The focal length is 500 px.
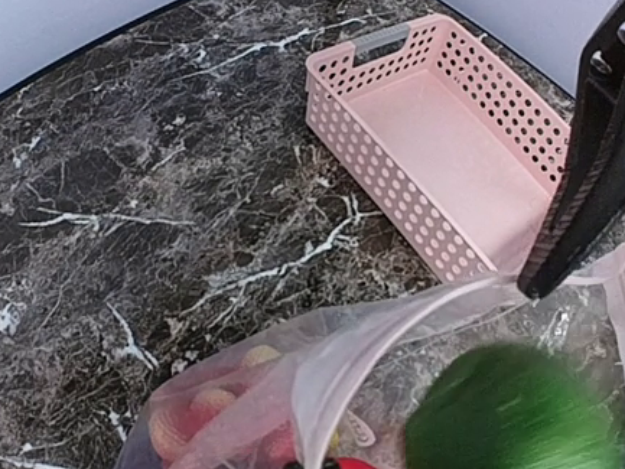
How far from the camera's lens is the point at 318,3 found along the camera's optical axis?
2.070ft

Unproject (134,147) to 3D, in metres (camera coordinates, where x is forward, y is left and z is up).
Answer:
(0.472, 0.178, 0.086)

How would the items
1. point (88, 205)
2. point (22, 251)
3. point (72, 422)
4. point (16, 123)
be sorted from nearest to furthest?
point (72, 422) < point (22, 251) < point (88, 205) < point (16, 123)

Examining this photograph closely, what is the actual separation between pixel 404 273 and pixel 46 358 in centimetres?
32.3

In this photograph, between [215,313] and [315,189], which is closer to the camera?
[215,313]

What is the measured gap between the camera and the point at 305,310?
0.42 metres

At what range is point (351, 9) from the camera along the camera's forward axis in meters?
0.64

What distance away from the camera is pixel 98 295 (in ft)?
1.29

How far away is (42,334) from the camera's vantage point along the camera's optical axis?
1.208 ft

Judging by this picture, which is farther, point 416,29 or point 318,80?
point 416,29

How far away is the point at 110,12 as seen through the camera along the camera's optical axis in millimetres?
551

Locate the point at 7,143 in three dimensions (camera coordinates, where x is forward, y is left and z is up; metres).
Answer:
(0.451, 0.323, 0.094)

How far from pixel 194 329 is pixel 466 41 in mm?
424

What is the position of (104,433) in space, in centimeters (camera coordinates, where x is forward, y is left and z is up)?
(34.1, 16.0, -15.6)

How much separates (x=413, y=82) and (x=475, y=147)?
11.2cm

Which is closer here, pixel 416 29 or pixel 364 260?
pixel 364 260

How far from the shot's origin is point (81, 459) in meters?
0.33

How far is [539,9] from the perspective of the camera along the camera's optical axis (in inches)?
25.39

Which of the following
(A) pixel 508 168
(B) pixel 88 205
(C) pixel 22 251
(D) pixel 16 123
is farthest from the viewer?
(A) pixel 508 168

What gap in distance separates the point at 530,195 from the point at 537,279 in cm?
46.5

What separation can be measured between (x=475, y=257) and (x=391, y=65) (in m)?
0.26

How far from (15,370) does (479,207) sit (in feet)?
1.54

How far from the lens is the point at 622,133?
0.265ft
